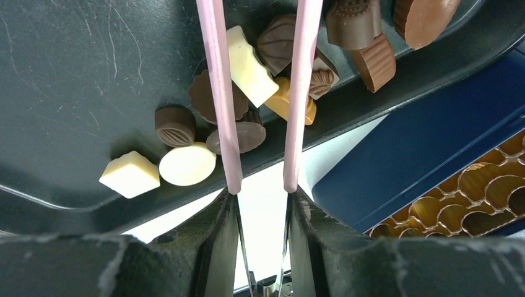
How far laterally do the gripper fingers have to travel to be aligned with the dark tray near [103, 60]? Tell me briefly.
Laterally, the dark tray near [103, 60] lies away from the gripper tips by 8 cm left.

